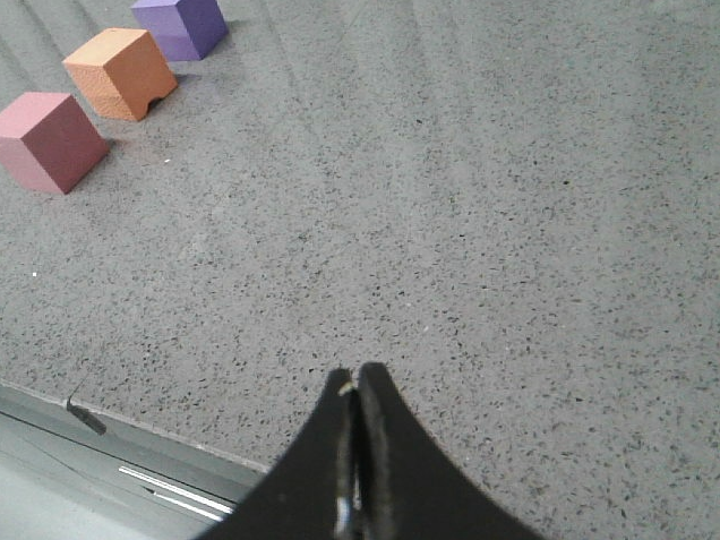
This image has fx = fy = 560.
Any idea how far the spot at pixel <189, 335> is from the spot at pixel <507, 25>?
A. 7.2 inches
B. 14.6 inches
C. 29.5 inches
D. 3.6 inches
B
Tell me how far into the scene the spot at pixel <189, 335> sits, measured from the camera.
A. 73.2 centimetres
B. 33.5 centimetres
B
